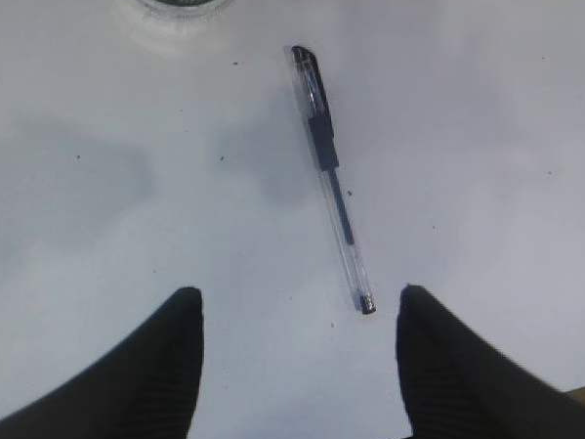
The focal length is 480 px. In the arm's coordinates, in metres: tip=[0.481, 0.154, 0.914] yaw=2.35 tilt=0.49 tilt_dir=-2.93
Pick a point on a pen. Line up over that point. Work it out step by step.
Pen: at (314, 97)
Where the gripper would land: (225, 263)
Offset right in the image ≈ 0.047 m
Offset up in the image ≈ 0.090 m
Image right, in the arm's axes = (cos(yaw), sin(yaw)) = (cos(2.35), sin(2.35)) = (-0.703, 0.711)
Image up, in the arm's axes = (-sin(yaw), cos(yaw)) = (-0.711, -0.703)
Move = offset right * image right + offset up * image up = 0.047 * (-0.703, 0.711) + 0.090 * (-0.711, -0.703) = (-0.097, -0.030) m
Goal = tip + move = (0.481, 0.154) + (-0.097, -0.030) = (0.384, 0.124) m
Distance to move = sqrt((-0.097)^2 + (-0.030)^2) = 0.102 m
Lined up before the move (within 0.02 m)? 0.102 >= 0.02, so no
